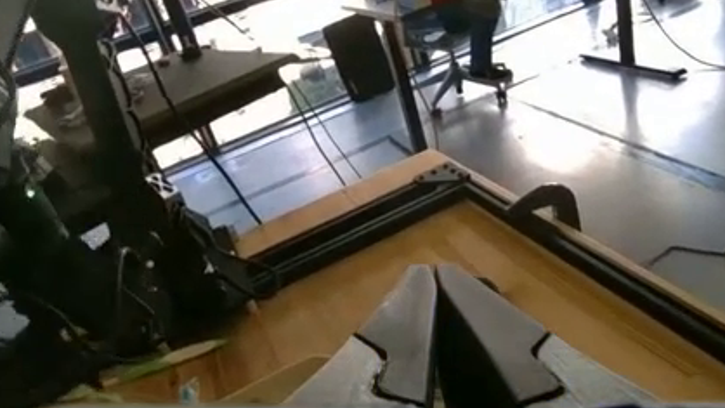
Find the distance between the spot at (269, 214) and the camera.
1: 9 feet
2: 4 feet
1

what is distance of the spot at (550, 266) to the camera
2 feet

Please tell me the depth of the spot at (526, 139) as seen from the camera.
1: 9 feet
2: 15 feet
1

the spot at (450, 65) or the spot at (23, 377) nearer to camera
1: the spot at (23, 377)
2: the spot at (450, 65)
1

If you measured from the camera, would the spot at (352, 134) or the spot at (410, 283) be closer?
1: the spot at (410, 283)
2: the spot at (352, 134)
1

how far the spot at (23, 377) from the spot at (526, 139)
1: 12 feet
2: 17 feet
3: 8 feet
3

